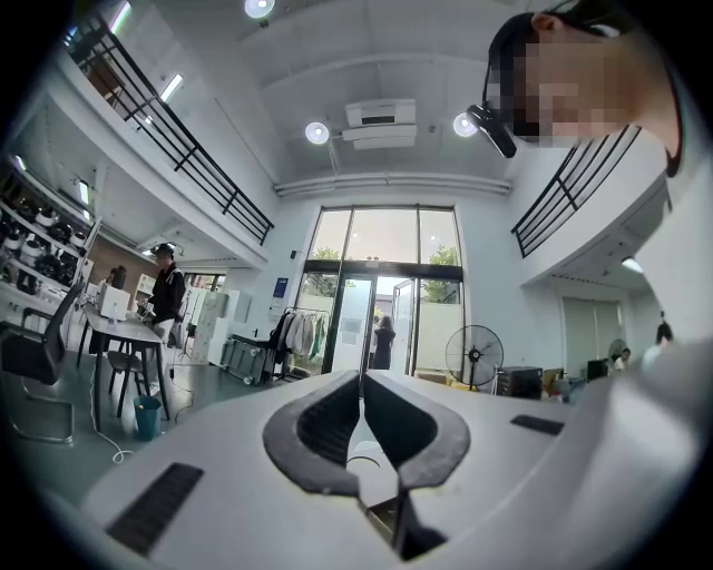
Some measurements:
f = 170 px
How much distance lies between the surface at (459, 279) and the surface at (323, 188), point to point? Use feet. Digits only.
12.9
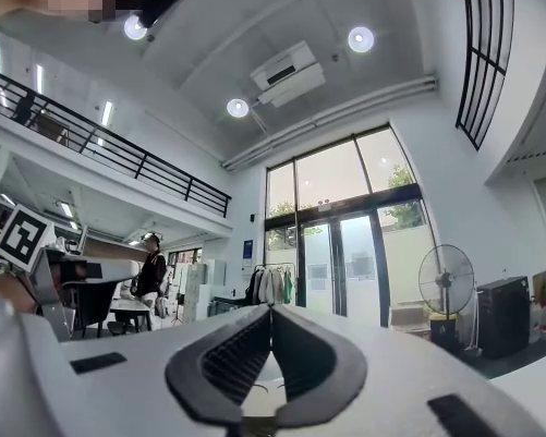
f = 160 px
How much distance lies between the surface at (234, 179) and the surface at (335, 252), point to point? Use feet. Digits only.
12.9
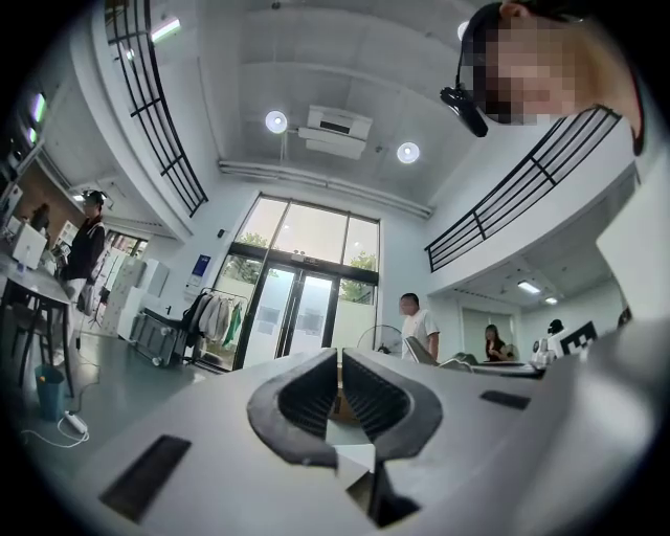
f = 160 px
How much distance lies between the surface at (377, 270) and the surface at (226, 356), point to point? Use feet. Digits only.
12.2
